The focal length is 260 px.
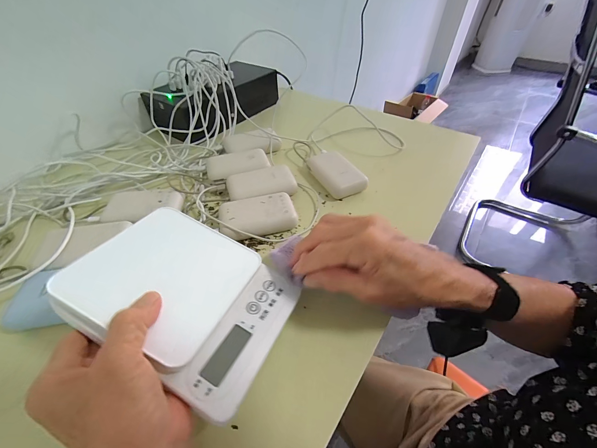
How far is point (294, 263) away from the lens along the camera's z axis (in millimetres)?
262

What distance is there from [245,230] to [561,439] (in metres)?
0.33

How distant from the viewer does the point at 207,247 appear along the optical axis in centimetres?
25.8

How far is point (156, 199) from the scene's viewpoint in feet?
1.25

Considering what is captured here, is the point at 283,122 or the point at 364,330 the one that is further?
the point at 283,122

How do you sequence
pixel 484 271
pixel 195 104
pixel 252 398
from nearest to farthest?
pixel 252 398, pixel 484 271, pixel 195 104

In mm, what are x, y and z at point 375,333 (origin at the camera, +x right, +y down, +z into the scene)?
(77, 110, 265)

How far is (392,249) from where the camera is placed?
0.21 metres

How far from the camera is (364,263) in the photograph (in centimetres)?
21.1

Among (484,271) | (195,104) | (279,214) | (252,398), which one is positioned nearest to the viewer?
(252,398)

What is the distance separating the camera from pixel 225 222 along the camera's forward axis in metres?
0.34

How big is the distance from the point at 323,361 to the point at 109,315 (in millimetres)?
181

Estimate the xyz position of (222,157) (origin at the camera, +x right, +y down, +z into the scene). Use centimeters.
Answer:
(-13.1, -11.5, 45.8)

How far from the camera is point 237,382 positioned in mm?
199

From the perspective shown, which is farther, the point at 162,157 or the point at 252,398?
the point at 162,157

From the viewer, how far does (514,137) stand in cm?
203.0

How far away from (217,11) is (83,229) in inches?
21.67

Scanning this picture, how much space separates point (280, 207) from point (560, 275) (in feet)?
4.72

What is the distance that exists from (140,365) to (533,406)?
1.033 ft

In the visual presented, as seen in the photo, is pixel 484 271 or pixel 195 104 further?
pixel 195 104

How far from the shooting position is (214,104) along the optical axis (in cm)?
49.7

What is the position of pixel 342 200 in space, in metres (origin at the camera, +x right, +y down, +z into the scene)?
(0.069, -0.037, 0.406)

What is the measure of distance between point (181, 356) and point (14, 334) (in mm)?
225
